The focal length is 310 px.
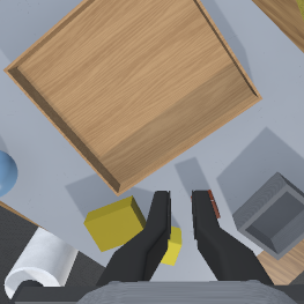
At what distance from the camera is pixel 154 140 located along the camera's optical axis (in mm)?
421

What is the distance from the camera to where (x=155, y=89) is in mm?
394

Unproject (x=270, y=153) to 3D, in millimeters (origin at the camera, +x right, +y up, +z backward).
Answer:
(165, -2, -423)

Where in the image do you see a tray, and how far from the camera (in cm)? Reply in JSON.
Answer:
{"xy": [135, 72], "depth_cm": 38.7}

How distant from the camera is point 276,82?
0.386m

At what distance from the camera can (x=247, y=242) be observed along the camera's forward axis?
481 millimetres

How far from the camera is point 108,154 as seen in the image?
431 mm

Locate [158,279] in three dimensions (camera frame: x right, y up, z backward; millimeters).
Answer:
(12, -210, -515)

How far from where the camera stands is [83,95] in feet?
1.317

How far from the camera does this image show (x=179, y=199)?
457 millimetres

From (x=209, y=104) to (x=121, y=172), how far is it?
0.155 meters

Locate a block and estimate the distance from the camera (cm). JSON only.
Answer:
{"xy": [115, 223], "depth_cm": 44.4}

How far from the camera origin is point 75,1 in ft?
1.190
